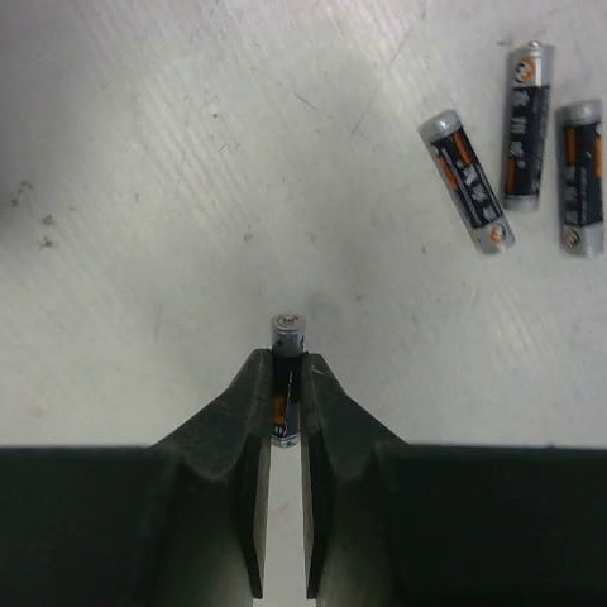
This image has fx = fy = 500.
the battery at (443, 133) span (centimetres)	4.2
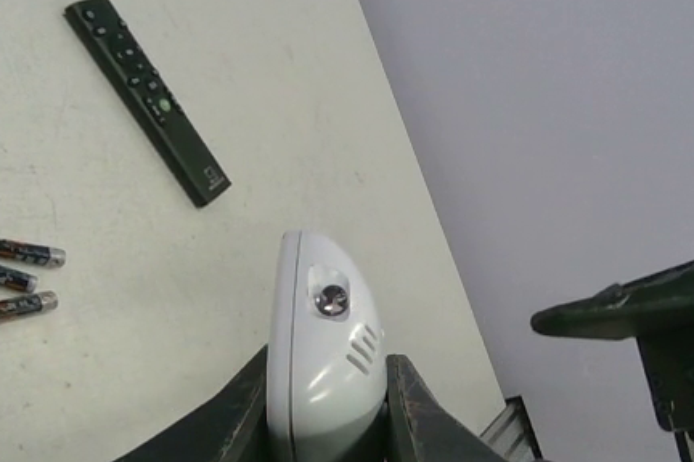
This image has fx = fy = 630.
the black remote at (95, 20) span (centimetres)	14.9
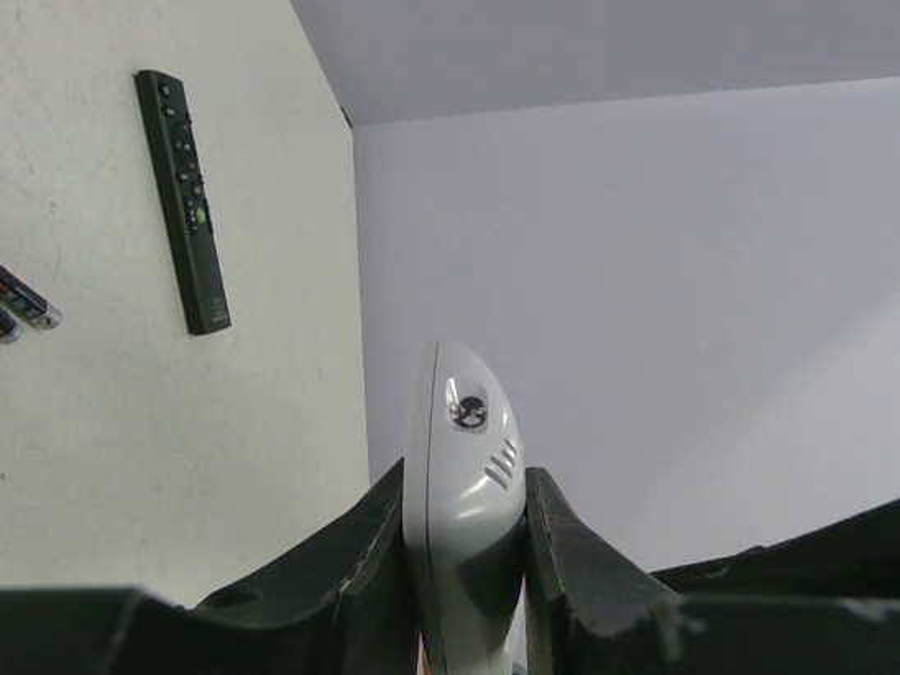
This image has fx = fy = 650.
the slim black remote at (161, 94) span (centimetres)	14.9
